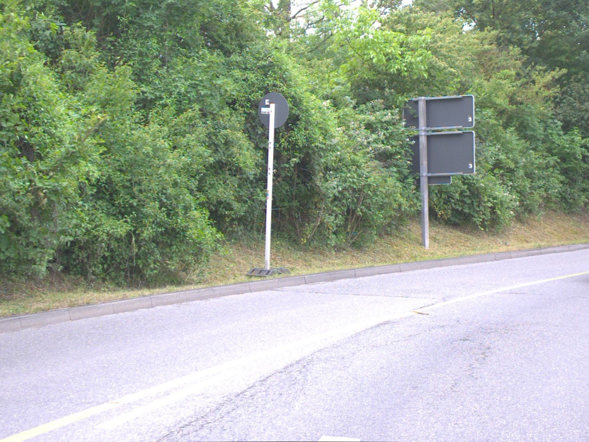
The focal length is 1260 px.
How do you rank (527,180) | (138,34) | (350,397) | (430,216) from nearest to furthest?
(350,397)
(138,34)
(430,216)
(527,180)

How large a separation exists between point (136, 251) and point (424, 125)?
12537 mm

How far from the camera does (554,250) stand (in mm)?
31365

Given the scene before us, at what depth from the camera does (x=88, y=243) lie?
18200mm

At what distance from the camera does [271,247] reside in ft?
79.2

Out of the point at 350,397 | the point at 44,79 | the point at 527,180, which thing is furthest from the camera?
the point at 527,180

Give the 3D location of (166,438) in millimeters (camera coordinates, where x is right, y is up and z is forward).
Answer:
(-807, -1362, 7976)

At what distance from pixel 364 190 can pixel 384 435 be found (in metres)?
19.1

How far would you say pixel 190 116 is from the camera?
1957 cm

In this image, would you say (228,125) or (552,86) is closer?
(228,125)

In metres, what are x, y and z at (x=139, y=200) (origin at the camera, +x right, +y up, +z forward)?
(-2.24, 0.29, 18.27)

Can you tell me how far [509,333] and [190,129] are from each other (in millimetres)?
6939

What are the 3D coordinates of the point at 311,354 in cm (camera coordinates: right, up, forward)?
(17, -127, 1204)

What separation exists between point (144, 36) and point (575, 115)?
22029 mm

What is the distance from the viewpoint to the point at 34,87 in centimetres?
1569

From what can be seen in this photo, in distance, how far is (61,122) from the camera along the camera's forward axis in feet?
53.2

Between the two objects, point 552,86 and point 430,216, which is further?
point 552,86

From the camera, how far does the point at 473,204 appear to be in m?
32.6

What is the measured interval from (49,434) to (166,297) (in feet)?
27.5

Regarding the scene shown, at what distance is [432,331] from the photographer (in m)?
14.4

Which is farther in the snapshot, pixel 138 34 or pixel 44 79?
pixel 138 34

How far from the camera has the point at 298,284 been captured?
20.1 metres

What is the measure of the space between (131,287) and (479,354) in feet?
23.2
